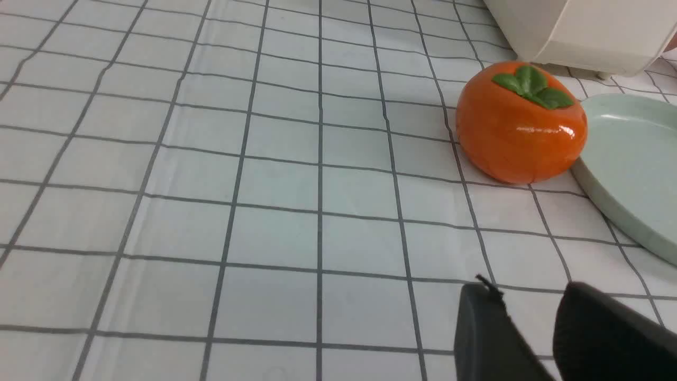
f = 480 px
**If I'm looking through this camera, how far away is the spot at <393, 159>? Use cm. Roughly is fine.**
Around 31 centimetres.

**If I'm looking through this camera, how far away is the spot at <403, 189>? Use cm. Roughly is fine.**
Around 29 centimetres.

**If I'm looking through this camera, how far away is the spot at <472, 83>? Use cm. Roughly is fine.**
Around 30 centimetres.

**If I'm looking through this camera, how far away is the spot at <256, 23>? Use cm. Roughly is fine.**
Around 40 centimetres.

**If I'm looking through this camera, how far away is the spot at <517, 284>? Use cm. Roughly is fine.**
Around 26 centimetres.

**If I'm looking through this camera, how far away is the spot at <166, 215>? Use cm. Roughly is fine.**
Around 25 centimetres.

